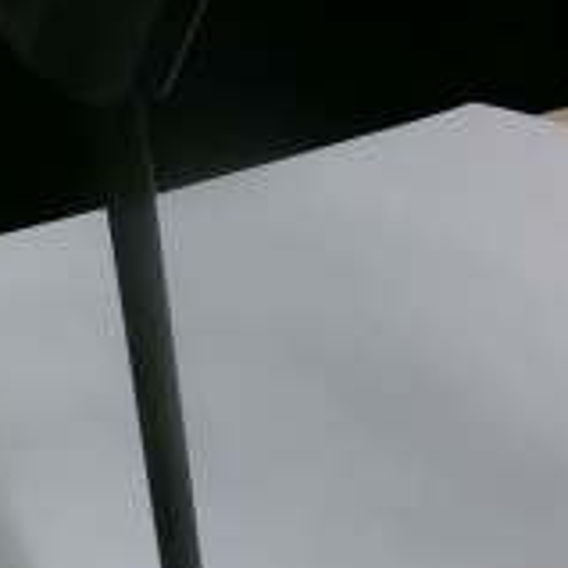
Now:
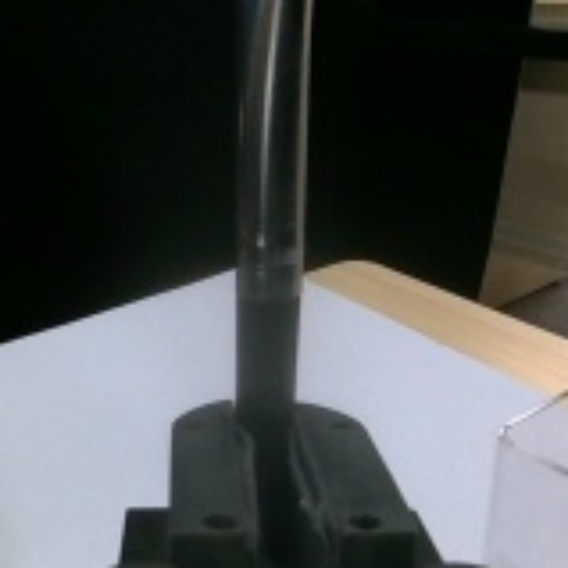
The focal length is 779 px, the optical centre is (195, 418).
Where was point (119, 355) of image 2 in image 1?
[342, 188]
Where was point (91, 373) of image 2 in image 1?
[315, 204]
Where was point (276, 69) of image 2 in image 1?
moved
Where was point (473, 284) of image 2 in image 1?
out of view
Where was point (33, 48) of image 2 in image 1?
out of view
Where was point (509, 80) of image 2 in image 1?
out of view
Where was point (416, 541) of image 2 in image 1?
on the gripper
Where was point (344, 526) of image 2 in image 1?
on the gripper
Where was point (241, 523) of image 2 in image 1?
on the gripper
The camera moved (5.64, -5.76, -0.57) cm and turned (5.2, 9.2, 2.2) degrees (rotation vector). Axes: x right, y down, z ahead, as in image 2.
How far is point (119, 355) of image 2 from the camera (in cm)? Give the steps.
Same point in image 1: (342, 188)
Lens distortion: small
Corrected for the turn = (342, 188) rotated by (-5.2, -9.2, -2.2) degrees = (206, 263)
Disparity in y = 263 - 355 = -92 px
Pixels from centre = 263 - 418 = -155 px
Depth = (focal length * move down - pixels from centre * move ahead) / disparity = (779 * (-5.76) - (-155) * (-0.57)) / (-92) = (-4487.04 - 88.35) / (-92) = -4575.39 / (-92) = 49.7 cm
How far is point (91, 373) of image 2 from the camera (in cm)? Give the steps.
Same point in image 1: (315, 204)
Lens distortion: small
Corrected for the turn = (315, 204) rotated by (-5.2, -9.2, -2.2) degrees = (181, 278)
Disparity in y = 278 - 373 = -95 px
Pixels from centre = 278 - 418 = -140 px
Depth = (focal length * move down - pixels from centre * move ahead) / disparity = (779 * (-5.76) - (-140) * (-0.57)) / (-95) = (-4487.04 - 79.8) / (-95) = -4566.84 / (-95) = 48.1 cm
